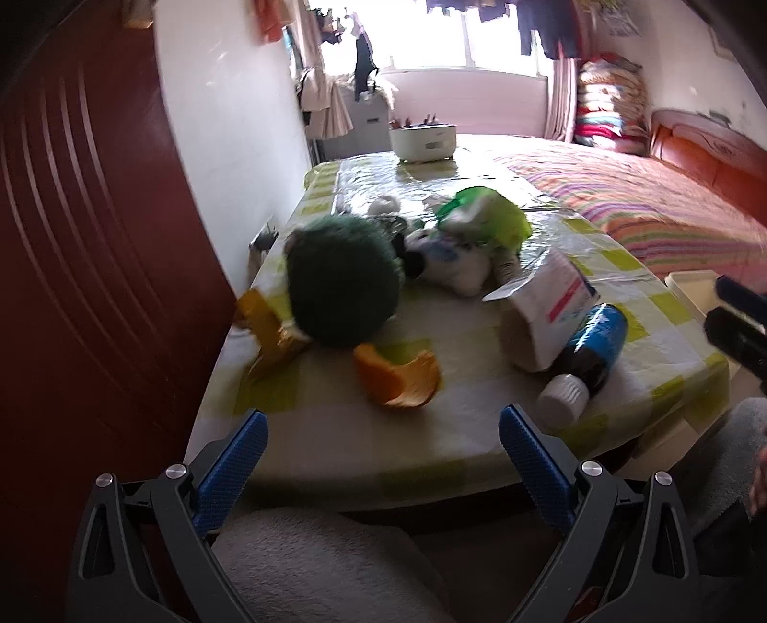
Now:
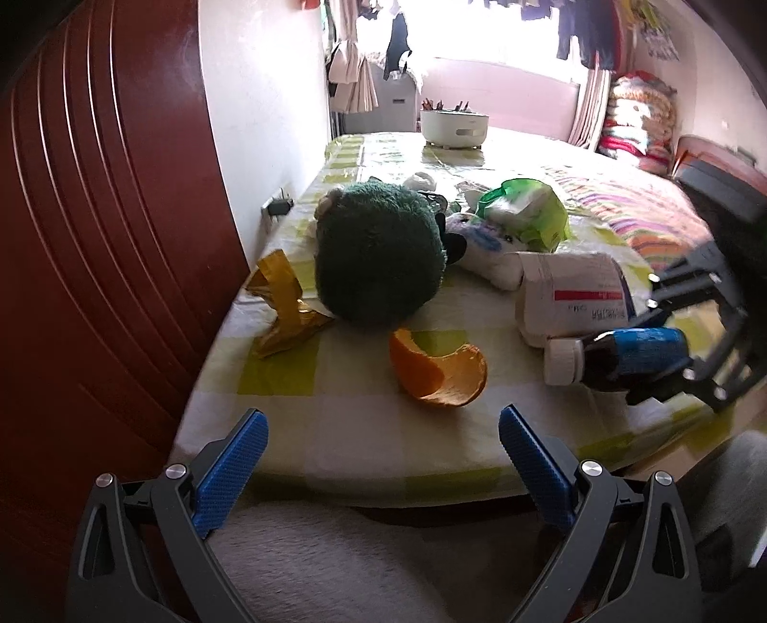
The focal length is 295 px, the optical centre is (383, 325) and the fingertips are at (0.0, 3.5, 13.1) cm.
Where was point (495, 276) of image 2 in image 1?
[456, 285]
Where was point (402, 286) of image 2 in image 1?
[361, 307]
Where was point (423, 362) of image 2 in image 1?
[383, 371]
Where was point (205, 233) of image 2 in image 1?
[194, 276]
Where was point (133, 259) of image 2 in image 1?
[133, 307]
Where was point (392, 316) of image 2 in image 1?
[359, 334]
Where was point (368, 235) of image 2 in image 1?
[327, 266]
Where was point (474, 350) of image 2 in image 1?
[427, 356]
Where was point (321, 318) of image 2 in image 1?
[299, 343]
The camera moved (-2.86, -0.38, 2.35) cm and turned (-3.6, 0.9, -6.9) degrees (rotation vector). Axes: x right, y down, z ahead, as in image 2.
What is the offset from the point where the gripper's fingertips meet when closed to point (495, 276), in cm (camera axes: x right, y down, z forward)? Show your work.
Same point in image 1: (456, 285)
Lens distortion: too large to triangulate
Depth ≈ 24.2 cm
Right of the camera ≈ 9.8 cm
Down from the camera ≈ -4.2 cm
Offset = (right, down, depth) − fingertips = (9.8, -4.2, 24.2) − (0.0, 3.5, 13.1) = (9.8, -7.7, 11.1) cm
If I closed now, would that point be between the fingertips? no
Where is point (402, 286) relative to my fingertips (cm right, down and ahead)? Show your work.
Same point in image 1: (361, 307)
Lens distortion: small
Corrected for the turn = (361, 307) rotated by (3.6, -0.9, 6.9) degrees = (360, 285)
Shift in x = 360 − 402 = -42 px
Pixels from centre = 360 − 383 = -23 px
Depth = (focal length × move right − pixels from centre × move ahead) ÷ shift = (295 × (-2.86) − (-23) × 2.35) ÷ (-42) = (-843.7 − (-54.05)) ÷ (-42) = -789.65 ÷ (-42) = 18.8 cm
Right of the camera = (x − centre x) × depth ÷ focal length = (402 − 383) × 18.8 ÷ 295 = 1.2 cm
Down from the camera = (y − centre y) × depth ÷ focal length = (286 − 325) × 18.8 ÷ 295 = -2.5 cm
Offset = (right, down, depth) − fingertips = (1.2, -2.5, 18.8) − (0.0, 3.5, 13.1) = (1.2, -6.0, 5.7) cm
If I closed now, would that point be between the fingertips? no
